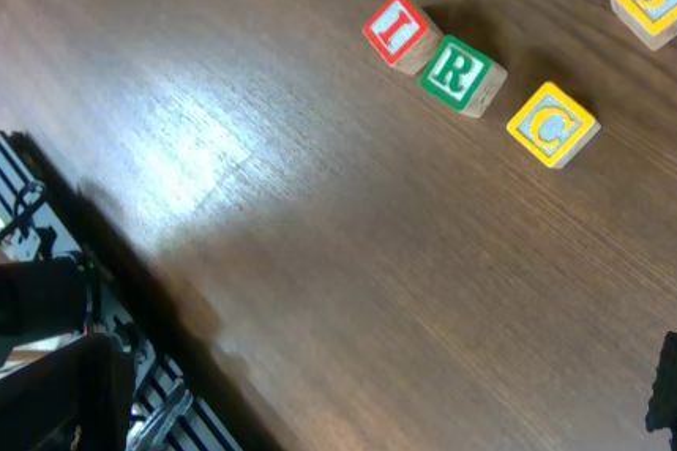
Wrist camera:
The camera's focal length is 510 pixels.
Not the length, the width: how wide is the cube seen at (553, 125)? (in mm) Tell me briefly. That'd be about 32mm.
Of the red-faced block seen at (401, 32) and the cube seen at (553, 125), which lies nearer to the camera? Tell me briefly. The nearer one is the cube.
